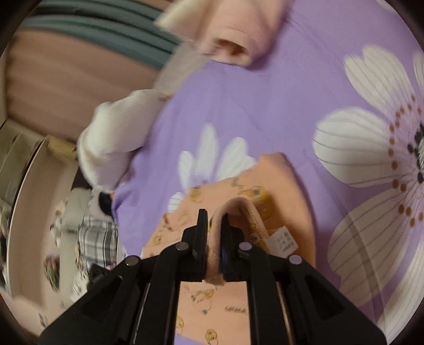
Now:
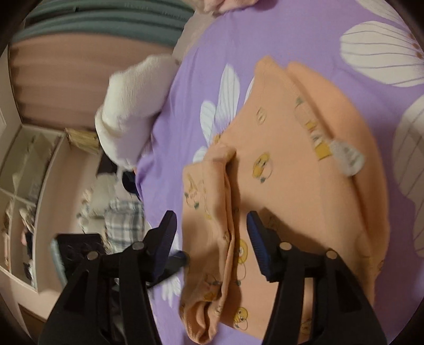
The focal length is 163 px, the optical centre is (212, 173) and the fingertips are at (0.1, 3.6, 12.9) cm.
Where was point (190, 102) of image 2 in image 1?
[171, 145]
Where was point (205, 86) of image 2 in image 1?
[187, 134]
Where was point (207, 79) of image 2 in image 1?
[189, 129]
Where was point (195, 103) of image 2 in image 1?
[176, 148]
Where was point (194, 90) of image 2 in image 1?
[176, 135]
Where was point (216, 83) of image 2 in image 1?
[197, 135]
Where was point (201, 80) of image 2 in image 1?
[183, 128]
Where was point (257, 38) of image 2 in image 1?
[244, 100]
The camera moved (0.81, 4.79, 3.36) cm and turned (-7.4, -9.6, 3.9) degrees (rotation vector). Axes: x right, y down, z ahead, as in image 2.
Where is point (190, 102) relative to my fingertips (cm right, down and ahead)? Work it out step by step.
In image 1: (171, 145)
Lens distortion: too large to triangulate
Estimated depth ≈ 31.7 cm
Right of the camera ≈ -4.8 cm
Down from the camera ≈ -15.0 cm
From the fingertips = (right, down, depth) − fingertips = (-4.8, -15.0, 31.7) − (0.1, 3.6, 12.9) = (-4.9, -18.6, 18.8) cm
Between the fingers? no
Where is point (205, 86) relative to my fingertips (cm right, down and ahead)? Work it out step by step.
In image 1: (187, 134)
Lens distortion: too large to triangulate
Estimated depth ≈ 26.8 cm
Right of the camera ≈ -1.3 cm
Down from the camera ≈ -16.0 cm
From the fingertips = (right, down, depth) − fingertips = (-1.3, -16.0, 26.8) − (0.1, 3.6, 12.9) = (-1.4, -19.6, 13.9) cm
Between the fingers? no
